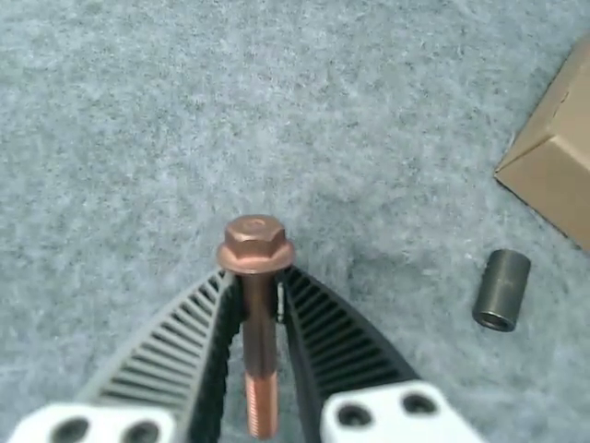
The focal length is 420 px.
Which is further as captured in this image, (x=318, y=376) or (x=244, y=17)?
(x=244, y=17)

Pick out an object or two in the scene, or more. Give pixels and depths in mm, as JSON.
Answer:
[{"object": "copper bolt", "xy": [256, 305], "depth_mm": 120}, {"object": "loose sleeve", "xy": [502, 291], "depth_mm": 188}]

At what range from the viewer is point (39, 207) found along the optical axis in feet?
0.596

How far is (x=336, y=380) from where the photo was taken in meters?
0.087

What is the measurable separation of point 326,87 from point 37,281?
0.562 ft

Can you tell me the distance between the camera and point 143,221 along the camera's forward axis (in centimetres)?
18.5

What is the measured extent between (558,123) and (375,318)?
0.128 m

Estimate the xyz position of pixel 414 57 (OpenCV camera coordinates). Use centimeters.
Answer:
(7.4, -10.1, 25.6)

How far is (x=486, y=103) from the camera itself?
0.818ft

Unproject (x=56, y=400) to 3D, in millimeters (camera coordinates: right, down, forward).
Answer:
(-87, 65, 153)

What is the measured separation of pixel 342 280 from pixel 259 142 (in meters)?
0.081

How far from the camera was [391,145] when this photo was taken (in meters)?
0.224

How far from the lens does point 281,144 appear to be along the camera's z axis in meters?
0.213

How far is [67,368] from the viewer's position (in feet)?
0.518

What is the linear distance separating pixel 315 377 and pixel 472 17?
283mm

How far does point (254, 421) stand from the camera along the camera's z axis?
0.460 feet

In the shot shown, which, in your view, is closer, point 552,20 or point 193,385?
point 193,385

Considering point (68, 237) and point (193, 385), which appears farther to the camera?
point (68, 237)
